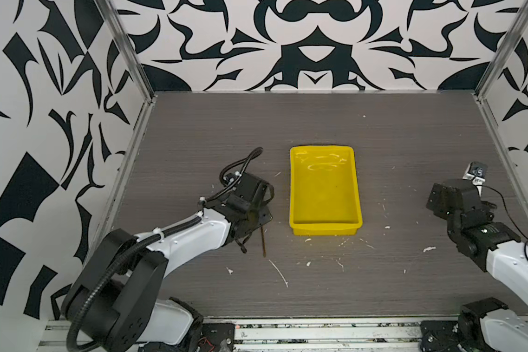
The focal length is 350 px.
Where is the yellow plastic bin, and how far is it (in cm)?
(324, 197), 97.1 cm
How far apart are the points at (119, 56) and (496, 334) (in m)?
1.196
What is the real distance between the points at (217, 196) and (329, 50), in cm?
64.1
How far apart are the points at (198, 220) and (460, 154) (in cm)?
87.0
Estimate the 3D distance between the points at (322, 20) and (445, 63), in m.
0.459
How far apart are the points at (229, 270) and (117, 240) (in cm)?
43.8
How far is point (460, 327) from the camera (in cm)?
68.7
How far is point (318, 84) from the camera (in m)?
1.267
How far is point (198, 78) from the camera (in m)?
1.237
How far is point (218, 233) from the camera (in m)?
0.613
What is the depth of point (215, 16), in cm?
105.4
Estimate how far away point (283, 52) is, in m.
1.166
